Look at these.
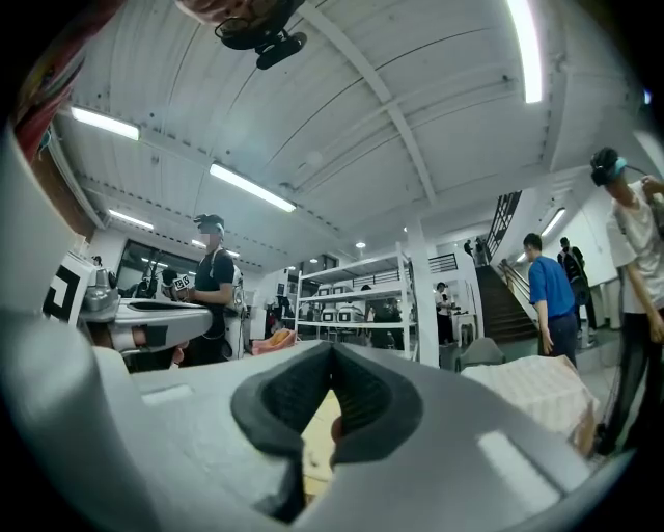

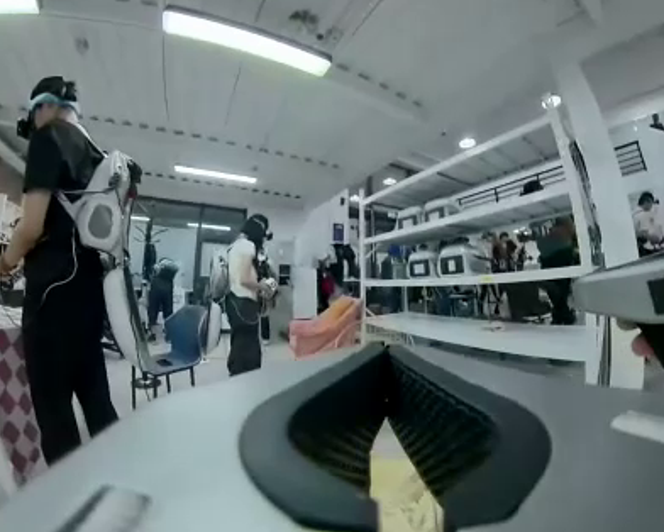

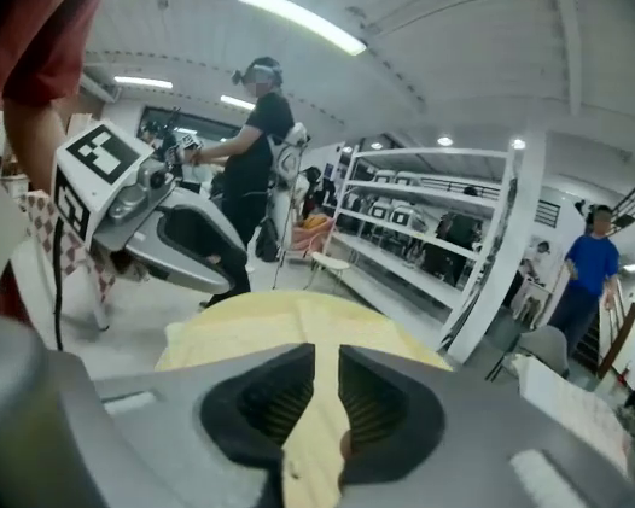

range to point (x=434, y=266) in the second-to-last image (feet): 6.7
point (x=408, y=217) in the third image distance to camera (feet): 6.1
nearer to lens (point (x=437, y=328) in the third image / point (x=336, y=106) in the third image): point (x=437, y=328) in the third image
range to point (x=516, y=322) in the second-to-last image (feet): 6.0
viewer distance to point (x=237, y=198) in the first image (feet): 7.8
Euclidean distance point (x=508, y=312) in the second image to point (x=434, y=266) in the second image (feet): 2.6
